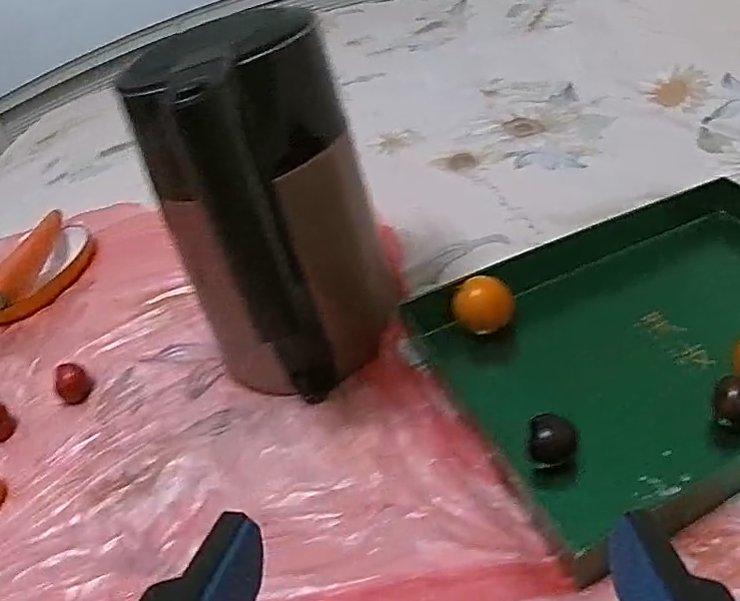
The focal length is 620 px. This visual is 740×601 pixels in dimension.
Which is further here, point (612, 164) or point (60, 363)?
point (612, 164)

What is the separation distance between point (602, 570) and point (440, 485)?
9.7 cm

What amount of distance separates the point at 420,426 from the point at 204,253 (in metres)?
0.167

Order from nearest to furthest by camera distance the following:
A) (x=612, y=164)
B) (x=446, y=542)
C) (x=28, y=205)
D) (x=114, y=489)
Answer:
1. (x=446, y=542)
2. (x=114, y=489)
3. (x=612, y=164)
4. (x=28, y=205)

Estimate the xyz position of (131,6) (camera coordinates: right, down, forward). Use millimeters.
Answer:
(-822, -1001, 1813)

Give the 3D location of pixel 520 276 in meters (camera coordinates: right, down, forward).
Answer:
(0.105, -0.017, 0.426)

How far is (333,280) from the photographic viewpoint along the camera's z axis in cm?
39.3

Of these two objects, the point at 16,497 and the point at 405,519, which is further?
the point at 16,497

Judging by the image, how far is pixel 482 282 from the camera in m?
0.394

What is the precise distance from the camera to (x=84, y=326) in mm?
540

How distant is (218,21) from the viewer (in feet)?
1.219

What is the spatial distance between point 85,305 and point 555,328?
0.444m

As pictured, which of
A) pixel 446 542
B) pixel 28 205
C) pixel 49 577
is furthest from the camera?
pixel 28 205

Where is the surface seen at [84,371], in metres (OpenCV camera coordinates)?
(-0.234, 0.052, 0.463)

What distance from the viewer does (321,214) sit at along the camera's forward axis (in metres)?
0.371

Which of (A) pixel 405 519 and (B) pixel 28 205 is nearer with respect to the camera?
(A) pixel 405 519

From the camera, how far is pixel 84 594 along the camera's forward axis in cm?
29.5

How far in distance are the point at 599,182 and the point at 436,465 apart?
12.98 inches

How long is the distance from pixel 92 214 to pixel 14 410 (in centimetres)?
33.7

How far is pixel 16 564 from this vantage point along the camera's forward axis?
324 millimetres

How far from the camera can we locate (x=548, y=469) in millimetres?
305

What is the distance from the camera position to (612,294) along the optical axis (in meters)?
0.404

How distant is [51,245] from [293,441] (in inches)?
19.63
